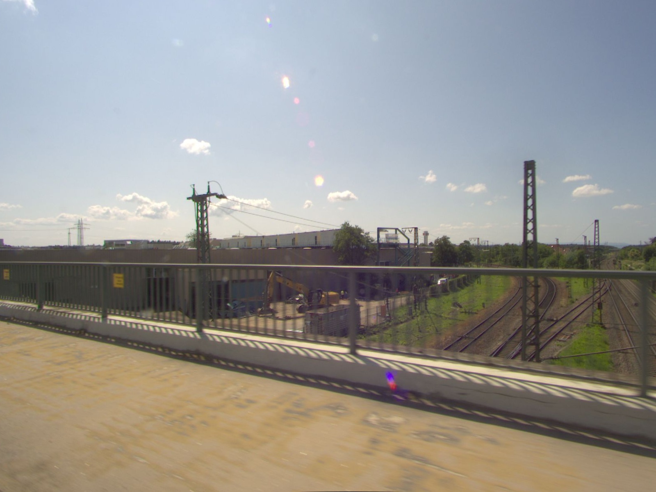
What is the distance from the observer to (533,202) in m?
15.1

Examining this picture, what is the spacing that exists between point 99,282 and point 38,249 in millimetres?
64154

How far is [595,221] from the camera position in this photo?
158 feet

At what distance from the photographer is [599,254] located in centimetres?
4815

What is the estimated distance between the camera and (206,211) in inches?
952

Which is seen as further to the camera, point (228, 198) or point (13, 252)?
point (13, 252)

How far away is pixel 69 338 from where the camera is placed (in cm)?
657

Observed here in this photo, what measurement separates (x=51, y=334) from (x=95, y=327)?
82 cm

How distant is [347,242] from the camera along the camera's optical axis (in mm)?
77816

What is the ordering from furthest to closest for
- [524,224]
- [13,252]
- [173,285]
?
1. [13,252]
2. [524,224]
3. [173,285]

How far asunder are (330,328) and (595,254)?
1362 inches

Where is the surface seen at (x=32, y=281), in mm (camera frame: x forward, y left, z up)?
(8763, 6177, -726)

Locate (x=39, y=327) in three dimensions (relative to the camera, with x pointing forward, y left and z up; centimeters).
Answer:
(746, 515, -141)

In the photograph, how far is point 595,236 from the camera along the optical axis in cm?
4817

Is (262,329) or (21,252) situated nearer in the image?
(262,329)

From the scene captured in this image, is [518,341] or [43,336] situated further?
[518,341]

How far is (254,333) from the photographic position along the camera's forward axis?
148 ft

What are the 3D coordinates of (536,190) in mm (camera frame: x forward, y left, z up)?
(15223, -8070, 2086)

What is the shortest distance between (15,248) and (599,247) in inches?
3063

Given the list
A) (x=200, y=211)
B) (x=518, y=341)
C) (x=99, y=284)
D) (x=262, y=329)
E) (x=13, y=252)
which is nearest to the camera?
(x=99, y=284)

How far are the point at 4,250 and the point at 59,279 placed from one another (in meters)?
63.9

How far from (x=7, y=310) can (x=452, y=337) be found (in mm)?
41119

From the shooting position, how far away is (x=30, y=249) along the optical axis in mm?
59017
